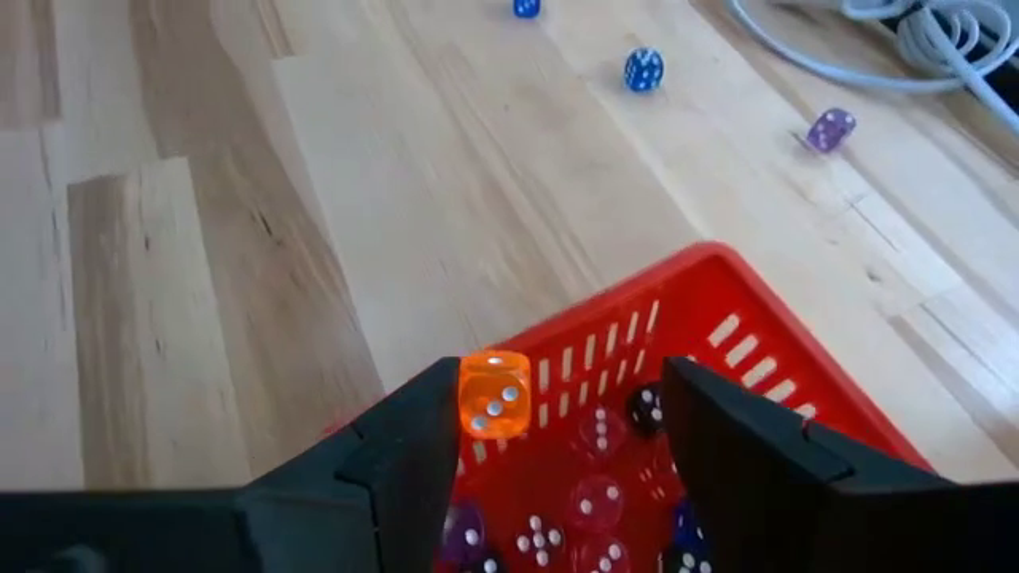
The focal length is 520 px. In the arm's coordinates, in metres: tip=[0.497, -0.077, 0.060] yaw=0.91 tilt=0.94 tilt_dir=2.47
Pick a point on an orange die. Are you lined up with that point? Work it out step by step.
Orange die: at (495, 395)
Spot straight below the gripper: (553, 449)
Gap right in the picture ≈ -0.015 m
Gap up in the picture ≈ -0.008 m (measured in the arm's xy plane; from this camera angle, the point appears above the landing spot)
Picture right, in the arm's axes = (cos(yaw), sin(yaw)) = (cos(0.91), sin(0.91)) = (0.614, 0.790)
Picture up, in the arm's axes = (-sin(yaw), cos(yaw)) = (-0.790, 0.614)
Move = gap right × picture right + gap up × picture up = -0.015 × (0.614, 0.790) + (-0.008) × (-0.790, 0.614) = (-0.003, -0.017) m
Goal = tip + move = (0.497, -0.077) + (-0.003, -0.017) = (0.494, -0.094) m
Length of the move = √((-0.003)² + (-0.017)²) = 0.017 m
Lined up (within 0.02 m)? 0.017 < 0.02, so yes
